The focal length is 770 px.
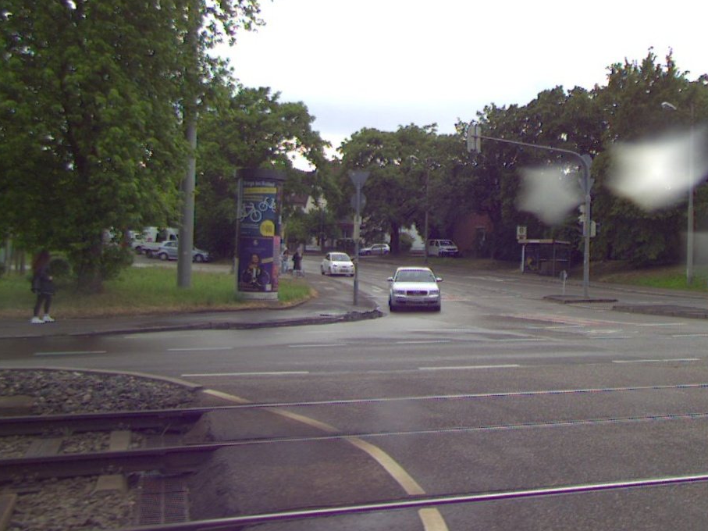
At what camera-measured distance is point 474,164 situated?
64.7 metres

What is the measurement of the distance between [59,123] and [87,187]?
2.32 metres

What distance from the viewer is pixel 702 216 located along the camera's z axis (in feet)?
150

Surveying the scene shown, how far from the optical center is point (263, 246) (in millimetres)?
24056

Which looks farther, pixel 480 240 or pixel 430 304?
pixel 480 240

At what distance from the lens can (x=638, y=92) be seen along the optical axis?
4754cm

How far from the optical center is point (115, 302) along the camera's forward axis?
19.5m

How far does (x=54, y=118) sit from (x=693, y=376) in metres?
14.0

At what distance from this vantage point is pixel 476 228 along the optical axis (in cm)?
7128

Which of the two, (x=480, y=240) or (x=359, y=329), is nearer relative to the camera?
(x=359, y=329)

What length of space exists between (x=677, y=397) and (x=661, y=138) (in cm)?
4254

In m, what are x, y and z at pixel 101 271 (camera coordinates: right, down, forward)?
(-6.67, 0.13, 20.92)

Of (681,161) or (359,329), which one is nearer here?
(359,329)

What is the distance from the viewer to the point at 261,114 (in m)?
60.2

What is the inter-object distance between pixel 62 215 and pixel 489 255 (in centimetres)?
5109

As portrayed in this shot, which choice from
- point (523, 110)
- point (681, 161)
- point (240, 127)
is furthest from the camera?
point (240, 127)

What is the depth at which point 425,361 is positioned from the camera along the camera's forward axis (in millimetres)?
10458

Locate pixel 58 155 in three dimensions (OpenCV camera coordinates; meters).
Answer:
(-7.20, -2.59, 19.35)

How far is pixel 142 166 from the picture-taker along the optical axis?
20079mm

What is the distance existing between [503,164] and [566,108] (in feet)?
23.5

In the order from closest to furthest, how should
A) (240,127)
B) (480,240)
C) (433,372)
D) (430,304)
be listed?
(433,372) < (430,304) < (240,127) < (480,240)

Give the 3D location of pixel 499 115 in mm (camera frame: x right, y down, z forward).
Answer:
(11371, -11189, 58798)

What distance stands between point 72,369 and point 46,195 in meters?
11.7
